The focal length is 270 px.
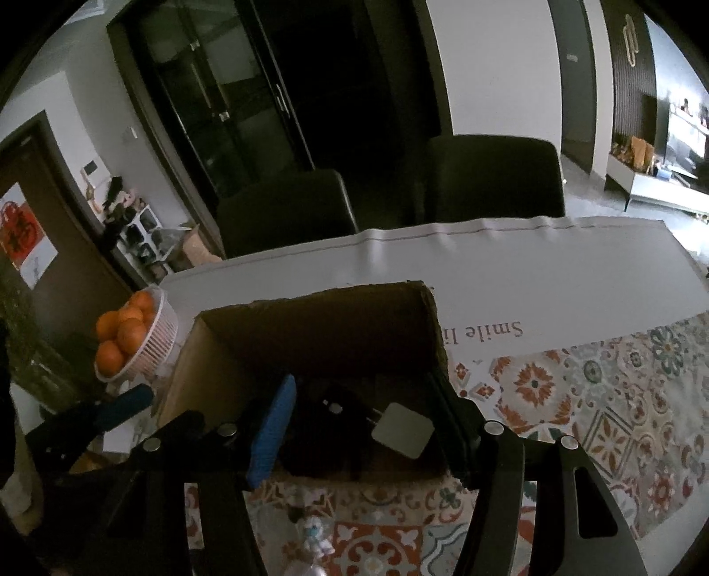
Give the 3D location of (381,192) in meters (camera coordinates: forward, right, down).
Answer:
(1.470, 0.131, -0.645)

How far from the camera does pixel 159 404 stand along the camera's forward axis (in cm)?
29.5

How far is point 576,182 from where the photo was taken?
1.73 meters

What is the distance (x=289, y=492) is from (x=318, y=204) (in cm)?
53.5

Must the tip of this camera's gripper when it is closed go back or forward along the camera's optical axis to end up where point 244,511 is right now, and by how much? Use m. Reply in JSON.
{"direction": "back", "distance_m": 0.084}

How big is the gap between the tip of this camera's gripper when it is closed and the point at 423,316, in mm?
116

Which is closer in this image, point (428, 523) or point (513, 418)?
point (428, 523)

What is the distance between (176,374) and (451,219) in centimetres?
64.9

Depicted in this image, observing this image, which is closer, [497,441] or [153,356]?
[497,441]

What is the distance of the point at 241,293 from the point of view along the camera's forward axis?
509 mm

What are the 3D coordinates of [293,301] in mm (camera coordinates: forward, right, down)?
(230, -56, -4)

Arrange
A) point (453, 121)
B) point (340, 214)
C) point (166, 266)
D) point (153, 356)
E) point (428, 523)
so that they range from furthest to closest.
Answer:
point (166, 266) > point (453, 121) > point (340, 214) > point (153, 356) > point (428, 523)

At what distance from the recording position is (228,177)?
1.38 metres

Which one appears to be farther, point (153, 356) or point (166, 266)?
point (166, 266)

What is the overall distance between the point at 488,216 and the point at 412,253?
300mm

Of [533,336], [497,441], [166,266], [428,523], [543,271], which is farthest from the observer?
[166,266]

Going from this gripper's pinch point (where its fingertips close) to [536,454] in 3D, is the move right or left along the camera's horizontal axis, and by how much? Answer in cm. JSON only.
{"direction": "right", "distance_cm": 5.1}

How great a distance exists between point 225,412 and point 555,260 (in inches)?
20.85

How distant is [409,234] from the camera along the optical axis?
497 millimetres

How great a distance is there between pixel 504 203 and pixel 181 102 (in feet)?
5.45

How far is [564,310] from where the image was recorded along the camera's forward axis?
309 mm

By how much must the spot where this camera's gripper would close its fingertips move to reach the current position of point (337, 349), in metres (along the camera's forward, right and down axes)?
(0.148, -0.023, 0.009)

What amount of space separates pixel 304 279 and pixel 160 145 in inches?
57.98

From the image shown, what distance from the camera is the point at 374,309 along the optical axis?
226 millimetres

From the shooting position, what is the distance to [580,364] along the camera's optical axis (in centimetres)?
25.5

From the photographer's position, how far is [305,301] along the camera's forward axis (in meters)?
0.23

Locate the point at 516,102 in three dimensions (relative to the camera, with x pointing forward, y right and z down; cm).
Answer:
(82.1, 71.5, -91.9)
